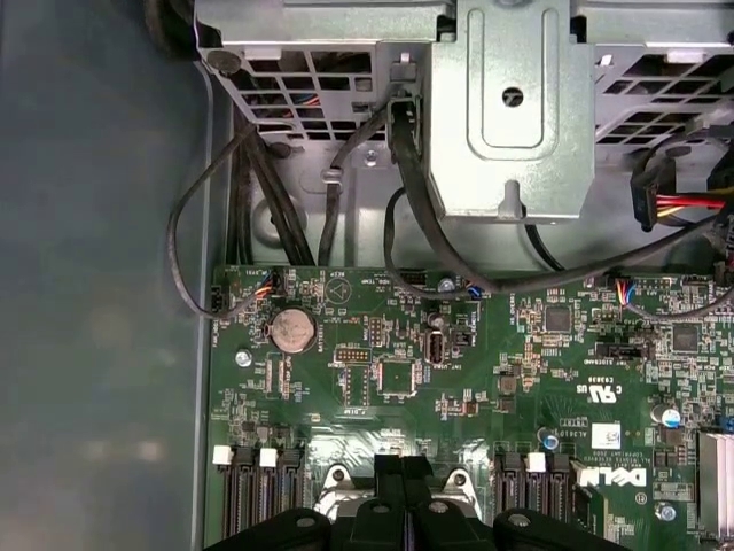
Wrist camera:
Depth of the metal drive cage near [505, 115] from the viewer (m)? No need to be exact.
Approximately 0.13 m
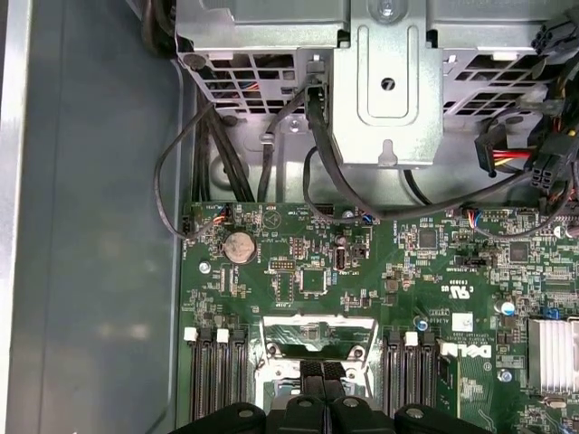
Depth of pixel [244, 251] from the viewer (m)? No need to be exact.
Approximately 0.23 m
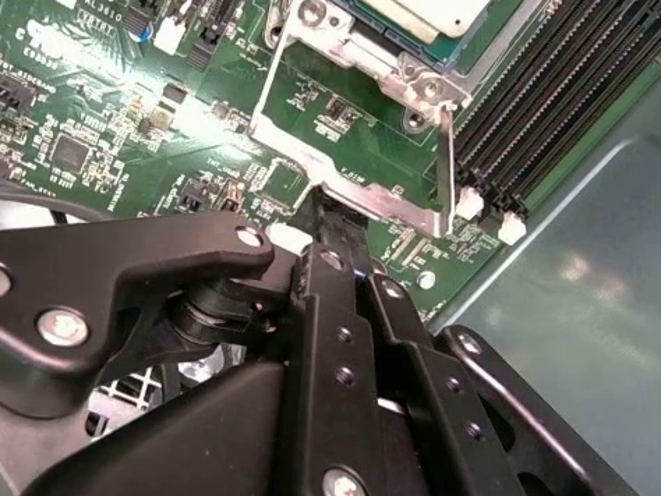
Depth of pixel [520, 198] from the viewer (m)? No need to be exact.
Approximately 0.21 m
